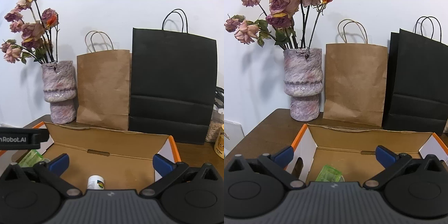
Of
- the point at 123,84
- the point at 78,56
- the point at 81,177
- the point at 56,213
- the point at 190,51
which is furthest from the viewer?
the point at 78,56

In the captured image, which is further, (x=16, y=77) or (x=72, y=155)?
(x=16, y=77)

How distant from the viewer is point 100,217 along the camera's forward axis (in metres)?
0.037

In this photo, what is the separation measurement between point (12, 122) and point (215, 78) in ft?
3.942

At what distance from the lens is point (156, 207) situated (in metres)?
0.041

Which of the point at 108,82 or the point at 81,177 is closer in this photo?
the point at 81,177

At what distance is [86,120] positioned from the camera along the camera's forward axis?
0.466 m

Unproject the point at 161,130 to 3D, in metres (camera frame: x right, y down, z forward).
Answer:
(0.146, 0.051, 0.355)

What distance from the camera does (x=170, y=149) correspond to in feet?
0.709

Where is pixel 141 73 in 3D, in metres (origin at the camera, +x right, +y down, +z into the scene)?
(0.080, -0.106, 0.332)

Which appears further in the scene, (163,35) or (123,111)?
(123,111)

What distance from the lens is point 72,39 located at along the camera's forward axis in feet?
1.511

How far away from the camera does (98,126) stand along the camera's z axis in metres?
0.445

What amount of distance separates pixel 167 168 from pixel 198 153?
281mm

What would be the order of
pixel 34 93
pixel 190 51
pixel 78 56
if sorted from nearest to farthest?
pixel 190 51 < pixel 78 56 < pixel 34 93

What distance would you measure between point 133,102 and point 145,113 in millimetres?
47

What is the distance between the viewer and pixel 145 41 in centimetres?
30.6

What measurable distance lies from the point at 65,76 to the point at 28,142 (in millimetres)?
355

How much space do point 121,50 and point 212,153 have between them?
420mm

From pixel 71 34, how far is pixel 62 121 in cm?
36.9

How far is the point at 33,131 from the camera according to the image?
0.385 feet

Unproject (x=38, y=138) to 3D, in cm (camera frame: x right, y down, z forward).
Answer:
(-8.1, 2.7, 12.1)

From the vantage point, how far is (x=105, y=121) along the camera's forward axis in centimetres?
43.4
